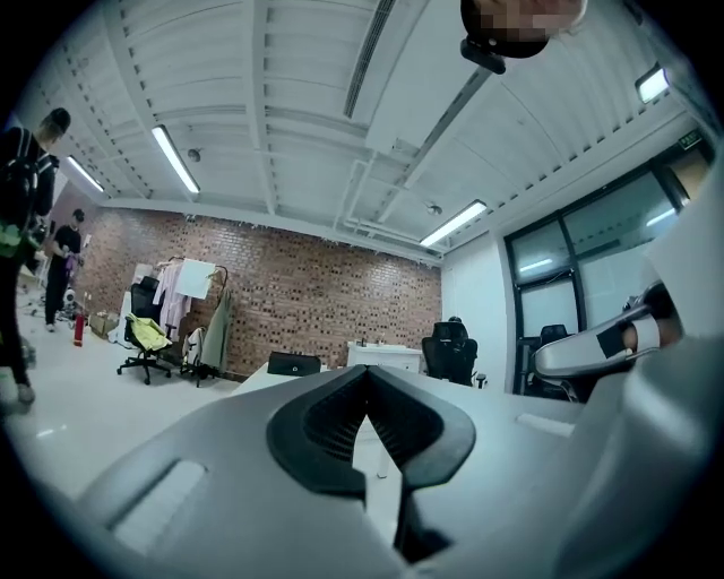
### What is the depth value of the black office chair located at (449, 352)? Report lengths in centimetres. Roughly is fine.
134 centimetres.

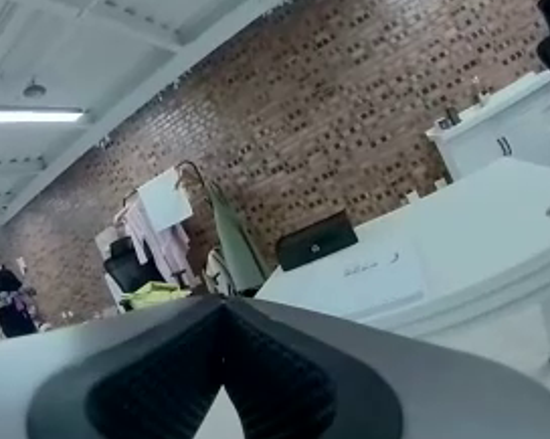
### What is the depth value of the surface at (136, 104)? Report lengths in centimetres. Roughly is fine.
302 centimetres.

